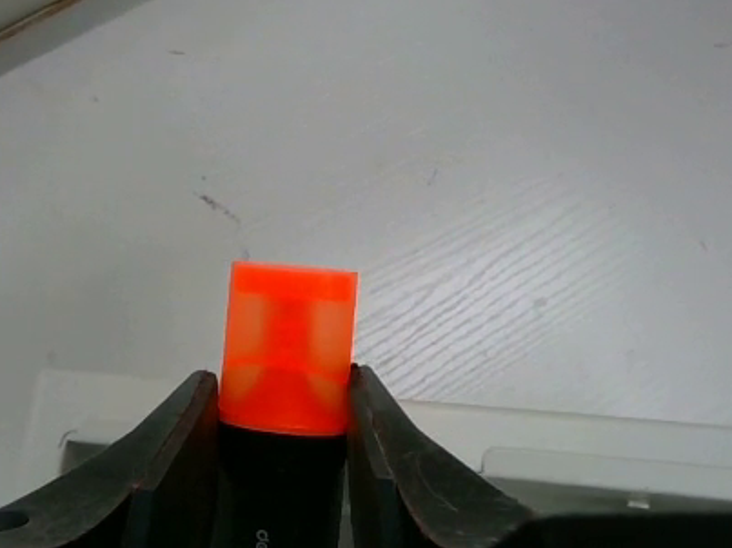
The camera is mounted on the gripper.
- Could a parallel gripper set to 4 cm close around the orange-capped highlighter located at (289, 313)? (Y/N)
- Y
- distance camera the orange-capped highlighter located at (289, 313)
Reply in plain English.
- Looking through the camera, the orange-capped highlighter located at (289, 313) is about 13.2 cm away.
